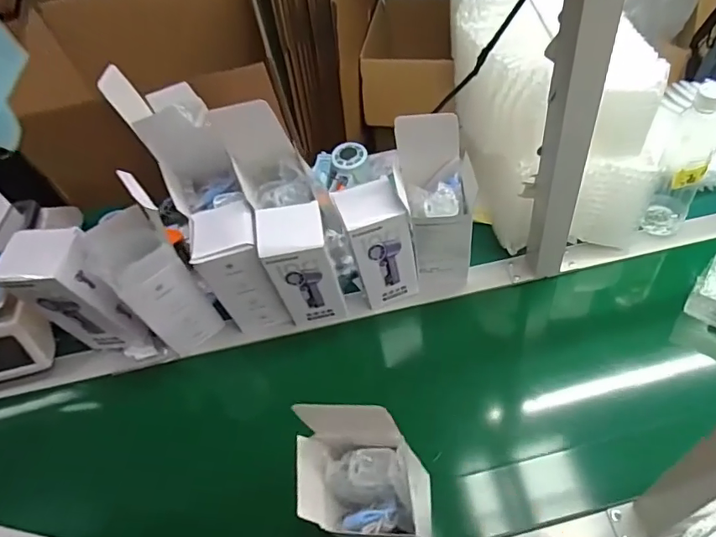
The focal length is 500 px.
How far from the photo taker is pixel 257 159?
60.9cm

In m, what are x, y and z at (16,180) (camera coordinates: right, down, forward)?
(-0.461, -0.119, 0.771)

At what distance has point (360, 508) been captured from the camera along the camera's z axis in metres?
0.417

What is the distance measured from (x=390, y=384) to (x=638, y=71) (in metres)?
0.605

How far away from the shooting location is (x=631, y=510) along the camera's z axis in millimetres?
474

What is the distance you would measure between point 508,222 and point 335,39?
3.169ft

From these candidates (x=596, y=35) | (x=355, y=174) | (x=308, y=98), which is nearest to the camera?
(x=596, y=35)

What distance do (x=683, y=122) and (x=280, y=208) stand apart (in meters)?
0.555

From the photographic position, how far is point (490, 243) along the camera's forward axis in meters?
0.712

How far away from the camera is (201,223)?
0.616 meters

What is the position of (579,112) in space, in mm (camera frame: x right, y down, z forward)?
(218, -154, 469)

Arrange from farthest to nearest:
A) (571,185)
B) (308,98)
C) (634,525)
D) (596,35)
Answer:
1. (308,98)
2. (571,185)
3. (634,525)
4. (596,35)

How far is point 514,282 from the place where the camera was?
680 mm

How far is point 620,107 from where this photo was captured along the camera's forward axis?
55.1 cm

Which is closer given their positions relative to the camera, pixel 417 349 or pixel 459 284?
pixel 459 284

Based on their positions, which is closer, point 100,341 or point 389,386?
point 100,341

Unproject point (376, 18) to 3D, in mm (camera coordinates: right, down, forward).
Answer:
(76, -925, 1883)

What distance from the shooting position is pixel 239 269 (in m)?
0.597

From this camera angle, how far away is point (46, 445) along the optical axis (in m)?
0.888

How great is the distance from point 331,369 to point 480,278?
31.6 cm

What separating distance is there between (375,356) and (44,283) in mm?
466

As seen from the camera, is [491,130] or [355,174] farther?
[355,174]

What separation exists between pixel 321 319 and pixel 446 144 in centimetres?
28.8
